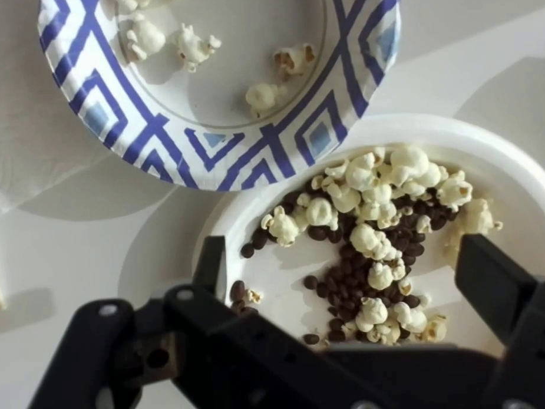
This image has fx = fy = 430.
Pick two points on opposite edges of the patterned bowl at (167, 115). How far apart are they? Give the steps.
Physical size: about 13.5 cm
Opposite edges: (59, 87), (376, 87)
Apparent size = 376 - 59 = 317 px
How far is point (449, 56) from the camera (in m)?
0.215
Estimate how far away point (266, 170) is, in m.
0.198
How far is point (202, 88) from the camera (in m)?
0.218
